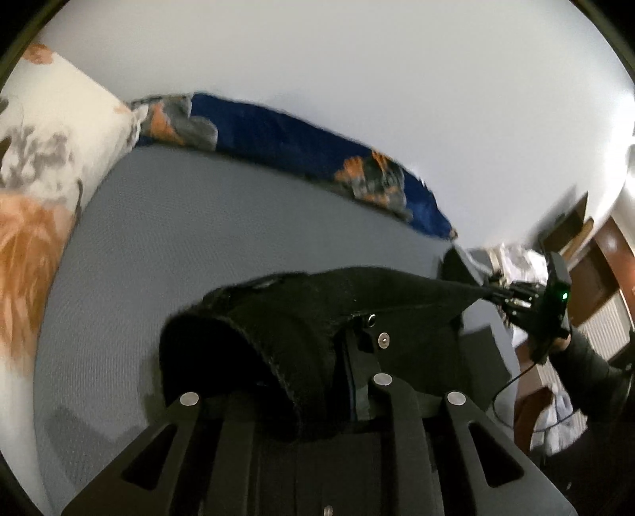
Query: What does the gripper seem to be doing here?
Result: Handling a black garment, perhaps folding it
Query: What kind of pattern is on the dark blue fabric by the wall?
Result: Orange and grey floral
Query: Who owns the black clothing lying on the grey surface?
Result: Can't tell from the photo
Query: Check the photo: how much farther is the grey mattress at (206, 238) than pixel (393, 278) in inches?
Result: about 4.0 in
